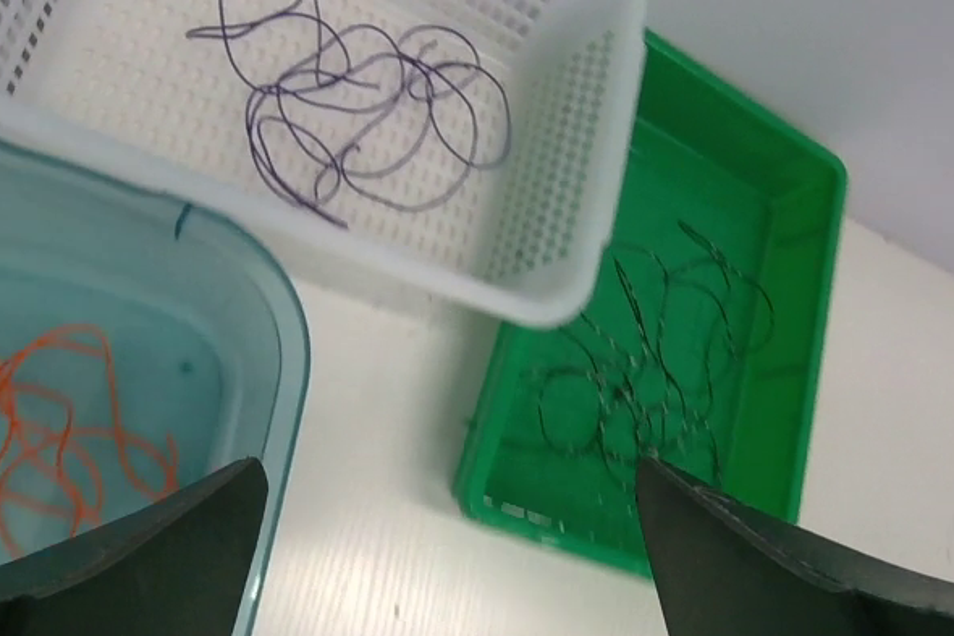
the white basket @ (125, 97) separation from fingertips - 35.2 cm
